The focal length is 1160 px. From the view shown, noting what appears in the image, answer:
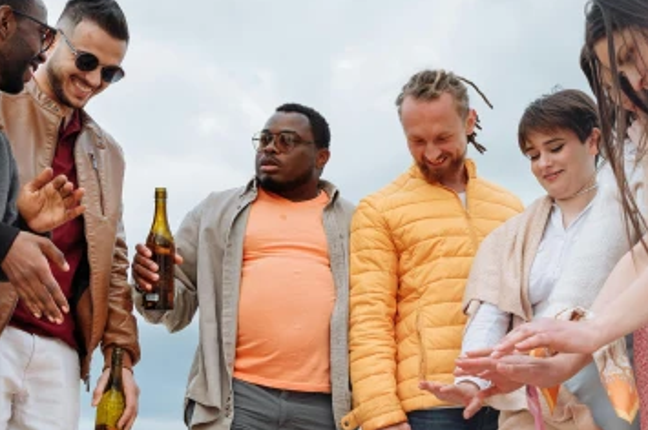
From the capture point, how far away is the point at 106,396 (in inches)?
178

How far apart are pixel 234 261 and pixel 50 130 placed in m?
0.88

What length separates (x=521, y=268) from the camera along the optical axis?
3423 mm

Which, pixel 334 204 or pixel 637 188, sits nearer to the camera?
pixel 637 188

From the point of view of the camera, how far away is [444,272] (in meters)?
4.18

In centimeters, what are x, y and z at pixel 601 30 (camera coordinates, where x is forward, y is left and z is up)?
(252, -61, 41)

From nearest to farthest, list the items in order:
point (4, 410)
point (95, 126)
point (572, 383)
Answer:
point (572, 383)
point (4, 410)
point (95, 126)

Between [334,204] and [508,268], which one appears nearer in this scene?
[508,268]

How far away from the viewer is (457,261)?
4173 mm

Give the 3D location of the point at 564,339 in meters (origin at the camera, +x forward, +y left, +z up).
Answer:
(2.21, -0.46, -0.24)

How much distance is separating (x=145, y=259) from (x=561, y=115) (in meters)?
1.72

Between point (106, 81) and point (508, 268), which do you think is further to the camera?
point (106, 81)

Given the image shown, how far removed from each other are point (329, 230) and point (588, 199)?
158 centimetres

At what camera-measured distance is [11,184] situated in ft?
11.6

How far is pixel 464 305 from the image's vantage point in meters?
3.49

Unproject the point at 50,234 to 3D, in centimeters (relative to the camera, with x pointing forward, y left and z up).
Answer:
(424, 95, -7)

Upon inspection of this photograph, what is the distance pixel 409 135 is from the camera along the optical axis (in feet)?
14.6

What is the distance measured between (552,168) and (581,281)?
54 cm

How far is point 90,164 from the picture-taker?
4447 mm

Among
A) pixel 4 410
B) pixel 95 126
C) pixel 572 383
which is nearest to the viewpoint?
pixel 572 383

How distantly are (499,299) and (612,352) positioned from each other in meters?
0.61

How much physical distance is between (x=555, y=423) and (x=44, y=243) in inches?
54.7

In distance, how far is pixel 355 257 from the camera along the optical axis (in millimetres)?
4330
